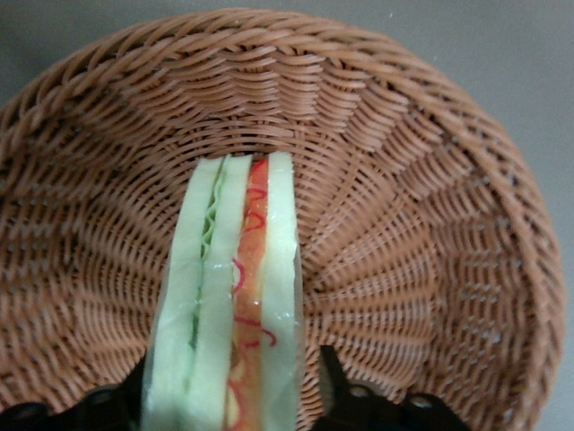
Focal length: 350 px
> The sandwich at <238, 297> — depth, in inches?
4.7in.
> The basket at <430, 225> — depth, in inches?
7.5in.
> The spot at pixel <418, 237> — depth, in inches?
7.7in.
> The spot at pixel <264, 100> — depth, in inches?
6.6in.
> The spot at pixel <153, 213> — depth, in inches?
7.5in.
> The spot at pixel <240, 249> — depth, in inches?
5.1in.
